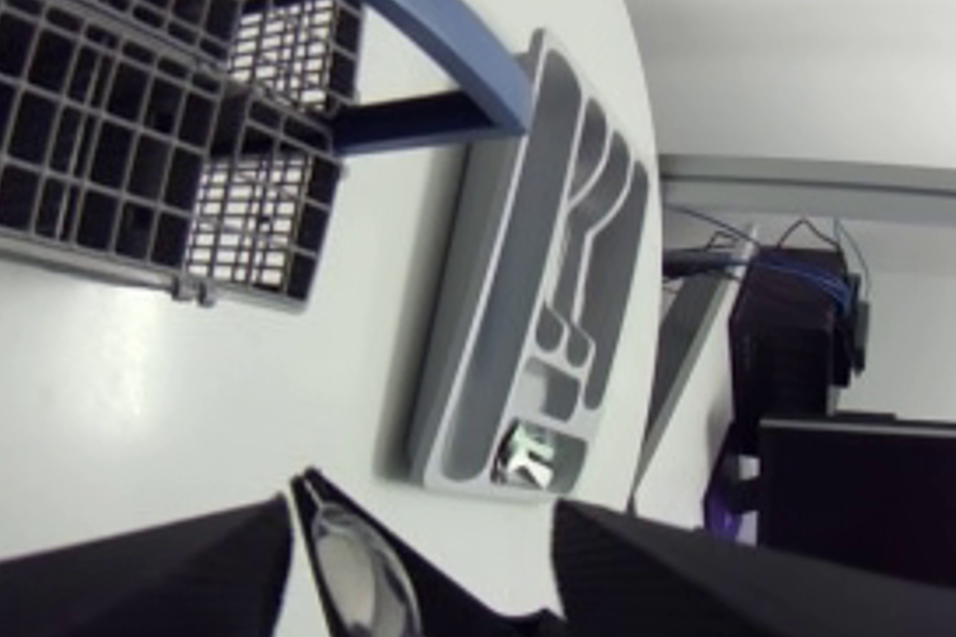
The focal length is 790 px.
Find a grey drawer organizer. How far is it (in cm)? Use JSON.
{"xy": [551, 211], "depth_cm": 63.5}
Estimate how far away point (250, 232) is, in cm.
27.8
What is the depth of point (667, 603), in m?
0.070
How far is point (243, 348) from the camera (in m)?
0.437
